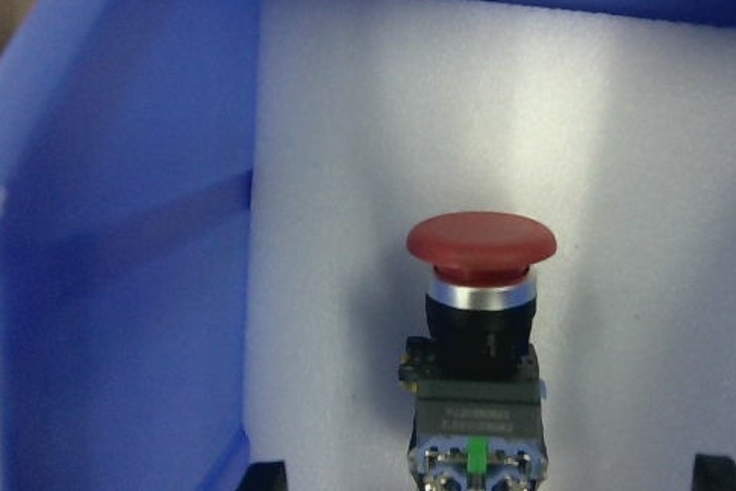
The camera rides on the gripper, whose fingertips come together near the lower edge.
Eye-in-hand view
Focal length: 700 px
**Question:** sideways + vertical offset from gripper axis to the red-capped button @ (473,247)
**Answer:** It's 0.1 inches to the left and 2.0 inches up in the gripper's frame.

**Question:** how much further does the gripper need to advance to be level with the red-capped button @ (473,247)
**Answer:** Something like 0.7 inches.

